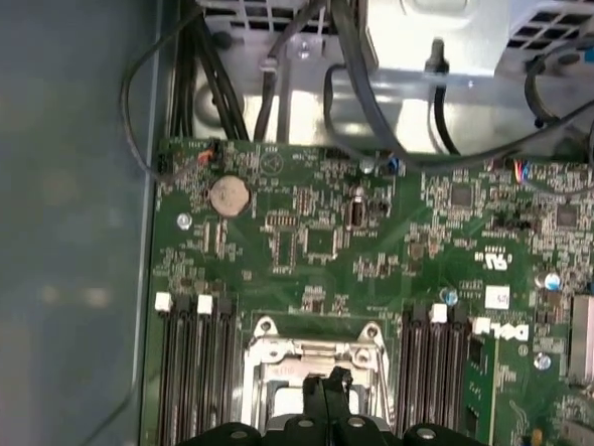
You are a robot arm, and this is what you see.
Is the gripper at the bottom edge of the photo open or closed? It appears closed.
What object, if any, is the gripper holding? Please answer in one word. Nothing
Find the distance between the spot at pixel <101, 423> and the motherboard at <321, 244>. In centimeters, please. 13.0 cm
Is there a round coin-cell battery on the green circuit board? Yes, a round coin-cell battery is on the green circuit board.
